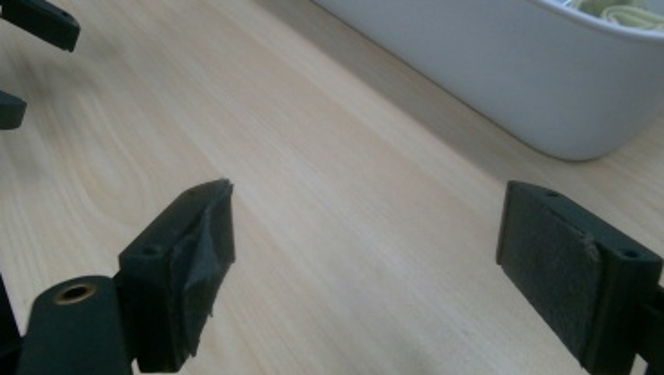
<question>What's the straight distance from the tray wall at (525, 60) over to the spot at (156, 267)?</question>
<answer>roughly 169 millimetres</answer>
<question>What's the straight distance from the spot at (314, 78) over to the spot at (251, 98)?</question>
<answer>roughly 42 millimetres</answer>
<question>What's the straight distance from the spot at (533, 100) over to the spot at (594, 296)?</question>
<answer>roughly 136 millimetres</answer>
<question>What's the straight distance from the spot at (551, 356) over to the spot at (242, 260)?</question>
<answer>roughly 133 millimetres</answer>
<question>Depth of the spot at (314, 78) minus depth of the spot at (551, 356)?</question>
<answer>roughly 95 millimetres</answer>
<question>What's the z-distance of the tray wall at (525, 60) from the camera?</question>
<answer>roughly 169 millimetres</answer>
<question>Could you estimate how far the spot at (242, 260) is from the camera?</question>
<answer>roughly 182 millimetres</answer>
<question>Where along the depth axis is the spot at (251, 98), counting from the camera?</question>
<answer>roughly 241 millimetres</answer>
